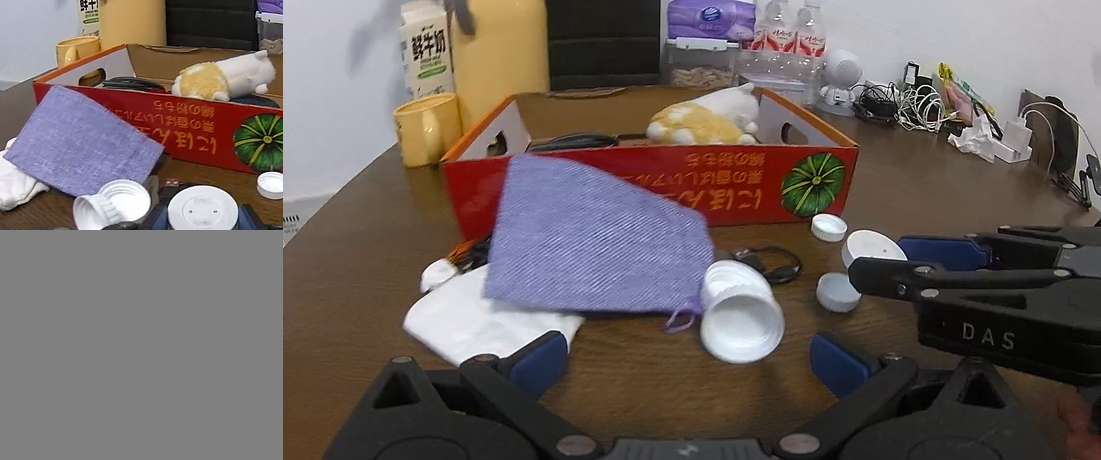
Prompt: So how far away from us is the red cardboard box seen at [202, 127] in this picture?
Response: 27 cm

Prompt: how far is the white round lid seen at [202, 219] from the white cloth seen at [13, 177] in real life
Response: 22 cm

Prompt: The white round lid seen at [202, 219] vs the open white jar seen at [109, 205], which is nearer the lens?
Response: the white round lid

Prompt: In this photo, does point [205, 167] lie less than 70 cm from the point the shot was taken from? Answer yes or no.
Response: yes

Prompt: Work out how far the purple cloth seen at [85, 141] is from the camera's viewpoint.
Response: 28 cm

